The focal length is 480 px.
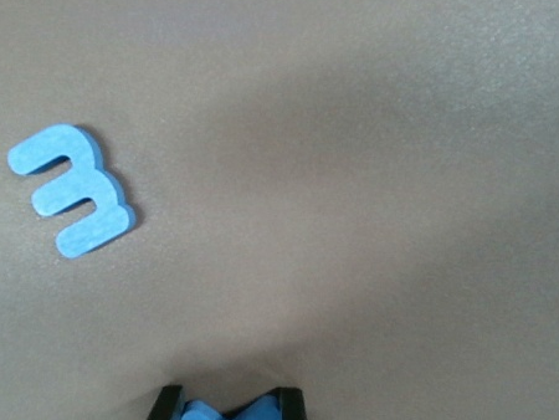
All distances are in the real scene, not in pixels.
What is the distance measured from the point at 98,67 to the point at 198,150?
38mm

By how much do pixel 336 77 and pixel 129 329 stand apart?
100mm

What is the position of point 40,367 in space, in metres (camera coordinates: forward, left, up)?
(0.149, 0.078, -0.051)

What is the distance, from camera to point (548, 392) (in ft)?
0.499

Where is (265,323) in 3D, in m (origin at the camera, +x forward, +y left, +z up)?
(0.149, 0.005, -0.036)

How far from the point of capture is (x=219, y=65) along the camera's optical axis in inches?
5.64

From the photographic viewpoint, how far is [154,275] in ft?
0.484

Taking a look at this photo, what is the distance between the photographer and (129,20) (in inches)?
5.58

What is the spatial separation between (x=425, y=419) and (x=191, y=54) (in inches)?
5.30

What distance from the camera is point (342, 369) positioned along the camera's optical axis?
151 mm

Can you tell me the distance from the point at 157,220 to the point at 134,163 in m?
0.018

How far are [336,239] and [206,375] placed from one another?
6.0cm

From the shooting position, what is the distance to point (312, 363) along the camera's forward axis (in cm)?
15.0

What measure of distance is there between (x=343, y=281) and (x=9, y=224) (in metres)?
0.105

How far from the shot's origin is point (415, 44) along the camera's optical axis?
14.4 cm

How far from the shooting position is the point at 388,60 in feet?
0.472

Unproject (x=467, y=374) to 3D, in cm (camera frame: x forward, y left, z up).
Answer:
(15.1, -6.0, -5.2)

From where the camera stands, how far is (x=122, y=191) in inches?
5.62
